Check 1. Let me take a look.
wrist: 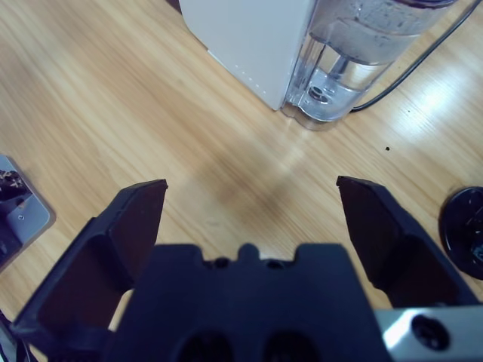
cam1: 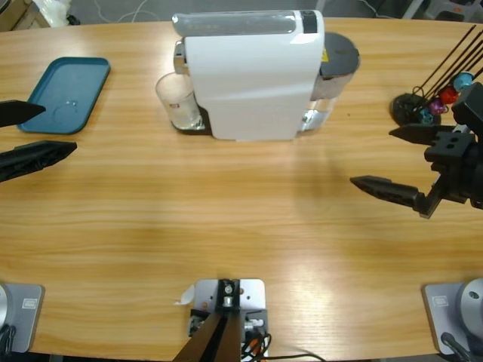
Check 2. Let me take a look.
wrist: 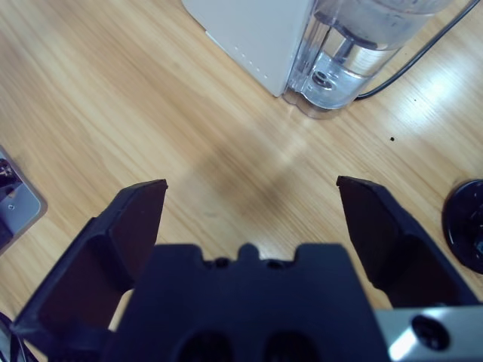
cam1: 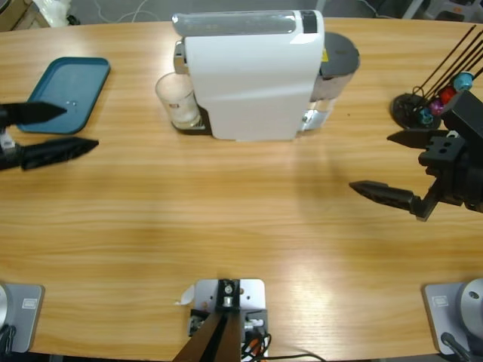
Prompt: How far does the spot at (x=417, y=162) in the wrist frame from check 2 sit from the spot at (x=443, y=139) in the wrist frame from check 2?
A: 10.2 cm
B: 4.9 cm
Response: B

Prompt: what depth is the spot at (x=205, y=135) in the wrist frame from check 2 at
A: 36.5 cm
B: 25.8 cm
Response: B

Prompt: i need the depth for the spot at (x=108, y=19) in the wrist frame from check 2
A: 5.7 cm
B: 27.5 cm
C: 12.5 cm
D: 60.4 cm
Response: B

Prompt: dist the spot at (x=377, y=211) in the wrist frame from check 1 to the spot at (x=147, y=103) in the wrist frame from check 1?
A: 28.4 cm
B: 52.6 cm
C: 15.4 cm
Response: A

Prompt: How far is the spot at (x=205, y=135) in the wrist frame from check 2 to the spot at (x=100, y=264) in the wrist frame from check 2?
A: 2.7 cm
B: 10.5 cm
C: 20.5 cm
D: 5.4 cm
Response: C

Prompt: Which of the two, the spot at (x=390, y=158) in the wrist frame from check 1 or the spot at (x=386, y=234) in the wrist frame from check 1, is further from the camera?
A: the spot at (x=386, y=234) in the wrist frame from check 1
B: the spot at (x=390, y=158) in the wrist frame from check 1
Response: B

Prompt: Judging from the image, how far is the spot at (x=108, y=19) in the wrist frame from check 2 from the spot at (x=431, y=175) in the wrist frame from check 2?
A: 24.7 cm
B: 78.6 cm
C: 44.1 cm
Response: C

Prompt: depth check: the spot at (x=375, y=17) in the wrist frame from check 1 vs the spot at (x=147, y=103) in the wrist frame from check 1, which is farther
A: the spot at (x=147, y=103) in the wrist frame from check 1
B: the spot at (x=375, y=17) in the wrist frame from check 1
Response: A

